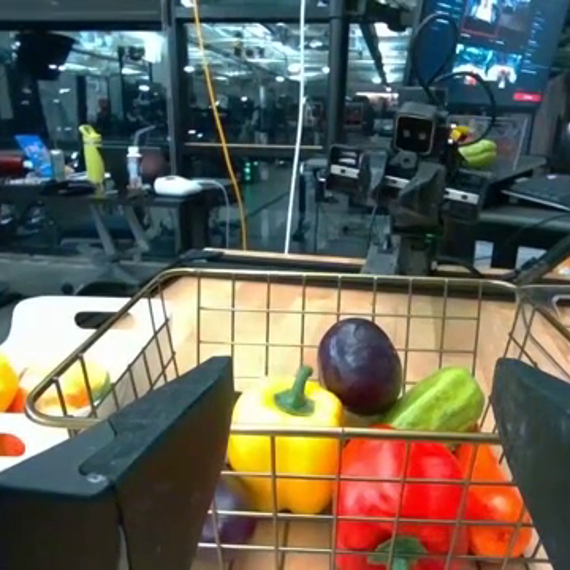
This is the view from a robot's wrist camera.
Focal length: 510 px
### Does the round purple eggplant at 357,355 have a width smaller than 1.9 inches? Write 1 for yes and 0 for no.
0

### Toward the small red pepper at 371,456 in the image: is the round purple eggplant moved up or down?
down

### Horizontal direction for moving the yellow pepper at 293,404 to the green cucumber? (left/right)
right

